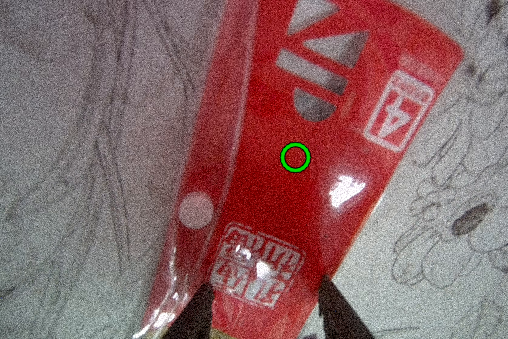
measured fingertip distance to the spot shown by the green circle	0.060 m
